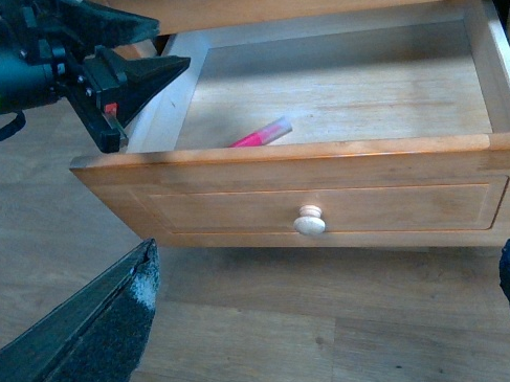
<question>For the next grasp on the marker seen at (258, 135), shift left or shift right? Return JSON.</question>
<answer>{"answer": "left"}</answer>
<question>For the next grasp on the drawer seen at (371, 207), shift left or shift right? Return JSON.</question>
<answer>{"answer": "right"}</answer>
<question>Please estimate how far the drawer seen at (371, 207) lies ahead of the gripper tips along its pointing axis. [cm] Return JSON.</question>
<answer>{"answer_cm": 18.5}</answer>
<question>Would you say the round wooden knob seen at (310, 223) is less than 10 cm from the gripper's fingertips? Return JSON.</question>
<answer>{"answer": false}</answer>
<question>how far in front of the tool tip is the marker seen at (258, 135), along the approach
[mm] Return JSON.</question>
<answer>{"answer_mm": 320}</answer>
